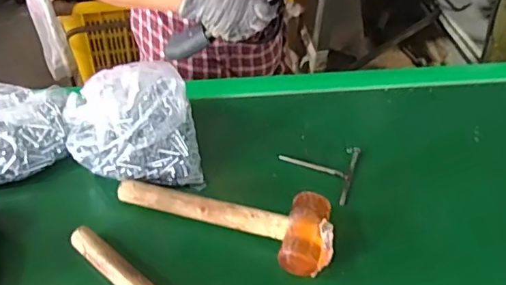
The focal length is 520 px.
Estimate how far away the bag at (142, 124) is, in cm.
69.0
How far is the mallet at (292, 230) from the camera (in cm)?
67.3
